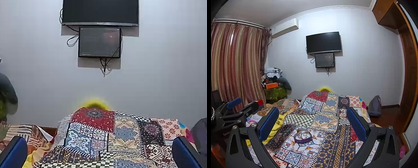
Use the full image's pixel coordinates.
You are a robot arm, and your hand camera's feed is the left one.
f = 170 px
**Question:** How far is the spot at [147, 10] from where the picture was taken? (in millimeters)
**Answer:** 1605mm from the camera.

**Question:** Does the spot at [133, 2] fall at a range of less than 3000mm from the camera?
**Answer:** Yes.

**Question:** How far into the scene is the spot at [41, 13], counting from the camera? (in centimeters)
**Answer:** Its depth is about 163.8cm.

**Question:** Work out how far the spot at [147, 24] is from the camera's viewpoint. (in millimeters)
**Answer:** About 1624mm.

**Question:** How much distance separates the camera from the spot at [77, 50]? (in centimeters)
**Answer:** Approximately 168.4cm.

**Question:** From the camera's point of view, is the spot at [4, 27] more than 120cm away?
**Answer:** Yes.

